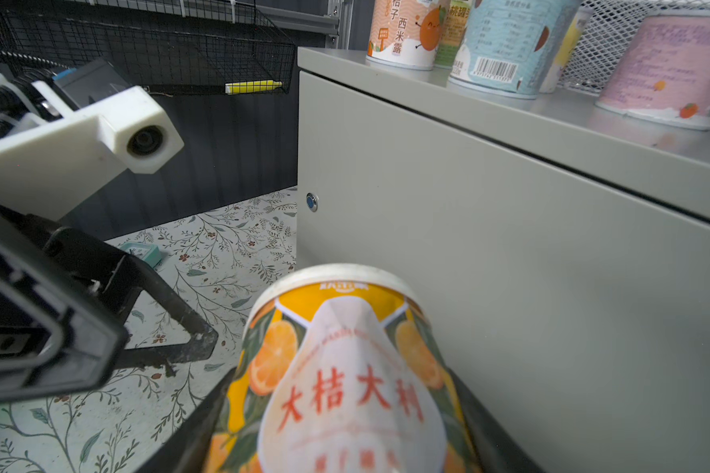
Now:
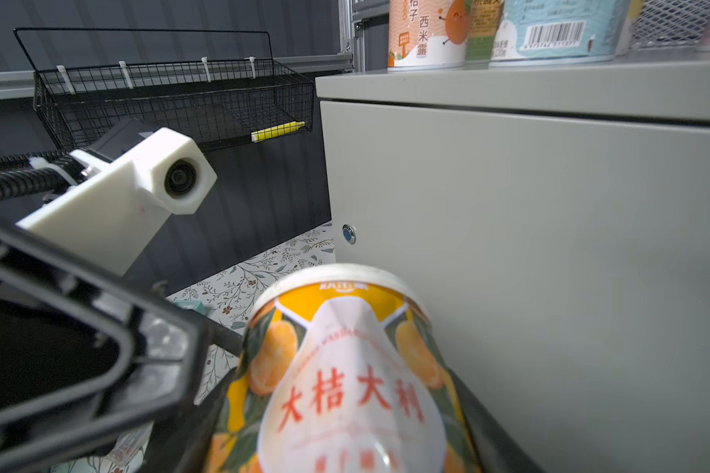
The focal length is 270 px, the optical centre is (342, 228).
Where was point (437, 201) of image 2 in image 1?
[390, 187]
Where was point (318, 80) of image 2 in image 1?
[300, 50]
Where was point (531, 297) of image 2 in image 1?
[446, 272]
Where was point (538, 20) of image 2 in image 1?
[486, 54]
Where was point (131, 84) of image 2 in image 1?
[92, 0]
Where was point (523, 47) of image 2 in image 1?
[472, 72]
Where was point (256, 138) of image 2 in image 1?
[229, 91]
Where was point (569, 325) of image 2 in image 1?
[466, 296]
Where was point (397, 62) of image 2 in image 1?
[375, 53]
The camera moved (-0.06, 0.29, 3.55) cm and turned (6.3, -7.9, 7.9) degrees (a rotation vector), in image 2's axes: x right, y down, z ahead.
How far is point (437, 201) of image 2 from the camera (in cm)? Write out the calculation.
Match in image 1: (390, 187)
Lens distortion: small
Corrected for the turn = (390, 187) rotated by (-6.3, 7.9, -7.9) degrees = (424, 207)
Parallax in x = 424 - 437 = -13 px
Pixels from centre = 424 - 342 = 82 px
Depth = (focal length * move right - pixels from centre * move ahead) / parallax = (270 * (-0.06) - 82 * 3.55) / (-13) = (-16.2 - 291.1) / (-13) = -307.3 / (-13) = 23.6 cm
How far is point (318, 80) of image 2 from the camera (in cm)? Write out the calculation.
Match in image 1: (300, 50)
Lens distortion: small, but non-square pixels can throw off triangulation
Depth ~ 30.6 cm
